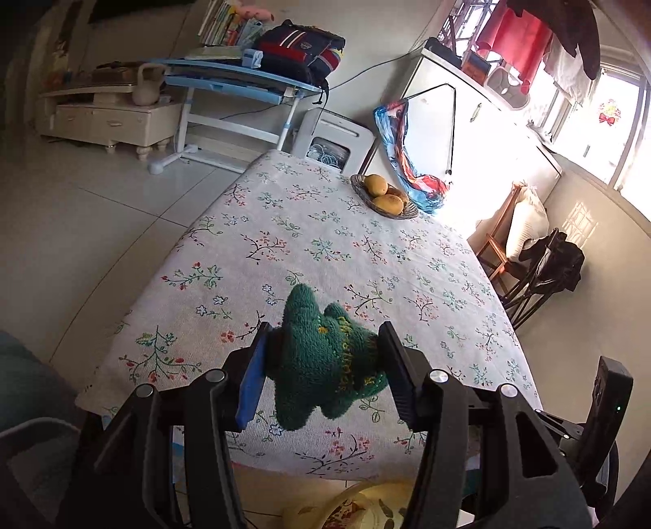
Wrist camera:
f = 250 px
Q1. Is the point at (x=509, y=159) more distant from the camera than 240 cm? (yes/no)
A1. No.

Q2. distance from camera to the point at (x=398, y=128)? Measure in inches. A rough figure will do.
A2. It's roughly 40 in from the lens.

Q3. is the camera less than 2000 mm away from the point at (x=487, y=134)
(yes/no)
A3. Yes.

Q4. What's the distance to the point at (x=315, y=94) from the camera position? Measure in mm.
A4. Roughly 969 mm.

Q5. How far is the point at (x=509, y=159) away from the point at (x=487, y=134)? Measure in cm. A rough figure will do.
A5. My estimate is 22 cm.

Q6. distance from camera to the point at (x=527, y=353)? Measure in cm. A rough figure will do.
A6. It's about 104 cm away.

